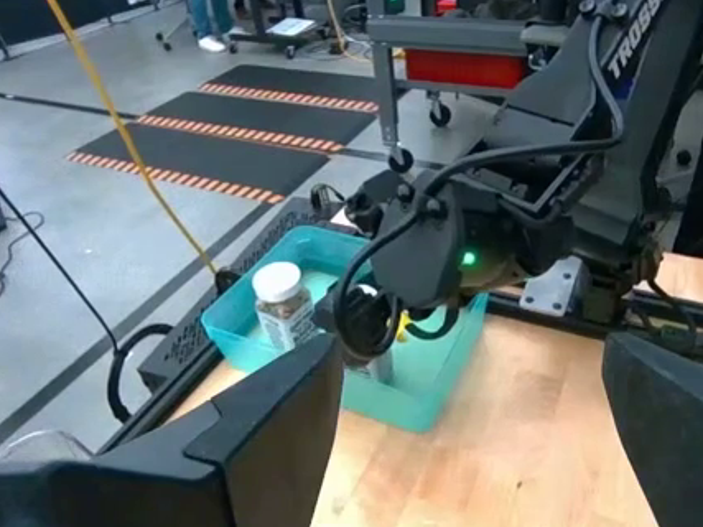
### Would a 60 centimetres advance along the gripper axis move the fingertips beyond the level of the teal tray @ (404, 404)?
Yes.

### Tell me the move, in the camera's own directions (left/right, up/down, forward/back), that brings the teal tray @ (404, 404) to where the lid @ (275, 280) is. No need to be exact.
12 centimetres left, 11 centimetres up and 3 centimetres forward.

